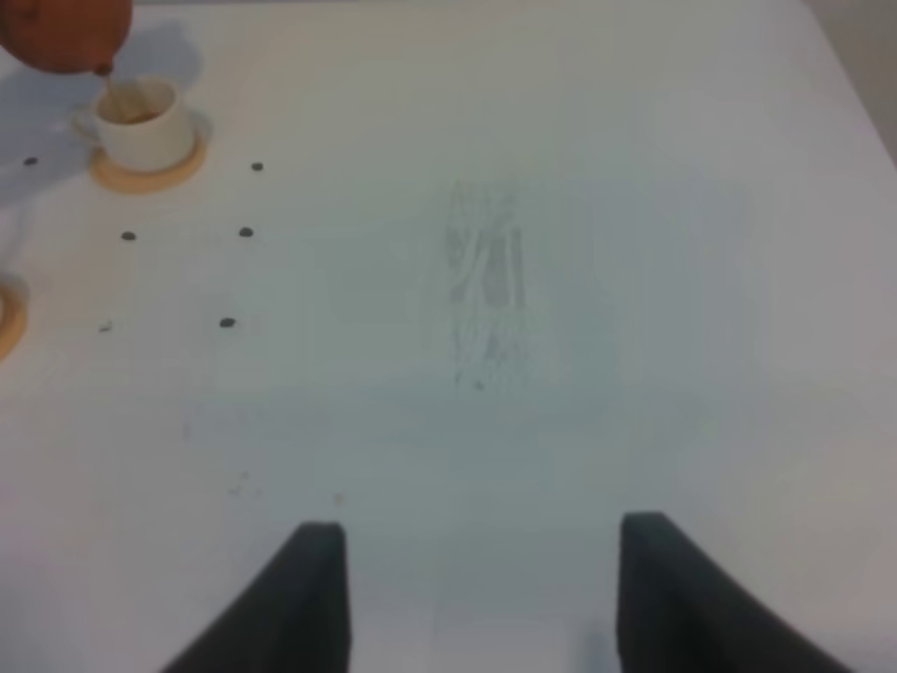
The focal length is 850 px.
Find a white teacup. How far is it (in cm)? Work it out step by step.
Pixel: (150, 146)
Opposite edges: (95, 145), (185, 109)
Size in the image = sqrt((185 - 95)^2 + (145 - 109)^2) = 97 px
Physical size: about 6.1 cm
Distance from the camera = focal length * physical size / size in the image = 850 * 6.1 / 97 = 53.5 cm
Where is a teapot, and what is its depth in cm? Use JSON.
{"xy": [58, 35], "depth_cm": 44.0}
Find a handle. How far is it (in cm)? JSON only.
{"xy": [79, 125], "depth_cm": 54.1}
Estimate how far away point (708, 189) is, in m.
0.525
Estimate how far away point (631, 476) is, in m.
0.395
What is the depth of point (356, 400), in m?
0.428
